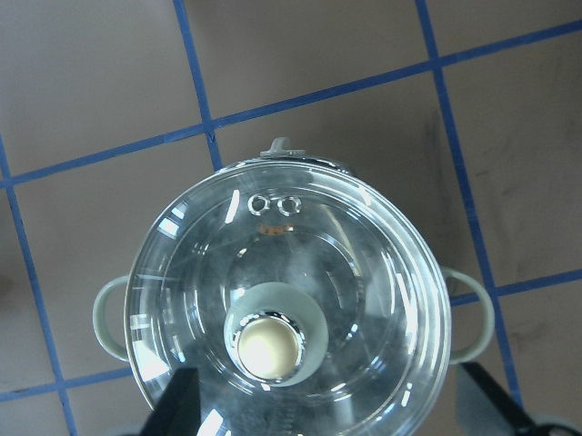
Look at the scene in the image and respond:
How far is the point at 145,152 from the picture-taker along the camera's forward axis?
45.9 centimetres

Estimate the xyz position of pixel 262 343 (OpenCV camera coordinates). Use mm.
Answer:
(-20, 77, 251)

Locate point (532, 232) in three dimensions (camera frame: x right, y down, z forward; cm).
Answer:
(23.6, 1.7, 41.9)

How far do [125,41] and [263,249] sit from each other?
0.291 m

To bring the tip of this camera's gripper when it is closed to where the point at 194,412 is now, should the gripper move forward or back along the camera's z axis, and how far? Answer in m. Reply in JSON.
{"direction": "back", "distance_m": 0.022}

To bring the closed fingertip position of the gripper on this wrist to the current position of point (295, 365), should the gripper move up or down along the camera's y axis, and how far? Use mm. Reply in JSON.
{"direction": "down", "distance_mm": 29}

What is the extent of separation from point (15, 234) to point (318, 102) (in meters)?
0.375

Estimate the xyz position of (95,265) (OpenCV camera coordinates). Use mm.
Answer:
(-226, 56, 470)

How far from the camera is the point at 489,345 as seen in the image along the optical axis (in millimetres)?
428

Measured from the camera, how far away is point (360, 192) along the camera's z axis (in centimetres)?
30.3

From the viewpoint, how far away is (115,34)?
1.505 feet

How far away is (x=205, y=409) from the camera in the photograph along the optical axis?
1.115ft

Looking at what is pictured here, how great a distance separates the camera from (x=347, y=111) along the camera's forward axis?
0.435 meters

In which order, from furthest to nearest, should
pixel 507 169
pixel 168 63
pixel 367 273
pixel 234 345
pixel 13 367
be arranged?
pixel 13 367
pixel 168 63
pixel 507 169
pixel 367 273
pixel 234 345

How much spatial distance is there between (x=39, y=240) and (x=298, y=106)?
32.9cm

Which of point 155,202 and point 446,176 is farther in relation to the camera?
point 155,202

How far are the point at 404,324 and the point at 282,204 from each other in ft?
0.433

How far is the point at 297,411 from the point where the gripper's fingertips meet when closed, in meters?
0.215

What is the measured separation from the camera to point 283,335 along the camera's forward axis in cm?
25.0

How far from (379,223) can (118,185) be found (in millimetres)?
302

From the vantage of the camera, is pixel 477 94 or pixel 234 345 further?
pixel 477 94

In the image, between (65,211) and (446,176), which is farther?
(65,211)

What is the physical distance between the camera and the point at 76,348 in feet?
1.564

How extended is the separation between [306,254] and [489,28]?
29.4cm

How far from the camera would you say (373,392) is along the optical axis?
0.330 metres

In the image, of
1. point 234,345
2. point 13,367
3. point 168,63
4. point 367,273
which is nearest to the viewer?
point 234,345

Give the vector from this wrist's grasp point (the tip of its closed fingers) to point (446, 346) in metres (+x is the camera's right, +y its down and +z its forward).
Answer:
(0.096, 0.033, 0.138)
